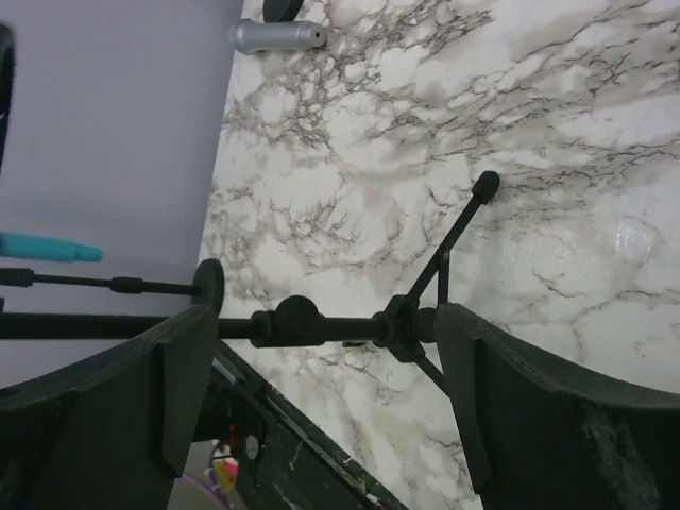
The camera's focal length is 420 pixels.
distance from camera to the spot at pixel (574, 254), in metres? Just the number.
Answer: 0.244
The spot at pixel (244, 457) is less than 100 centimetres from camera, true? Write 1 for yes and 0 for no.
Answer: 1
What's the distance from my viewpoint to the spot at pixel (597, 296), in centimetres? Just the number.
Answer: 23.1
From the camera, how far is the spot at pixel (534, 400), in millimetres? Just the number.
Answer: 73
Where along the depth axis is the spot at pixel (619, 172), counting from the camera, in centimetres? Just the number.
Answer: 22.9
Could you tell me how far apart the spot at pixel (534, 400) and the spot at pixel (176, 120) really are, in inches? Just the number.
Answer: 31.1
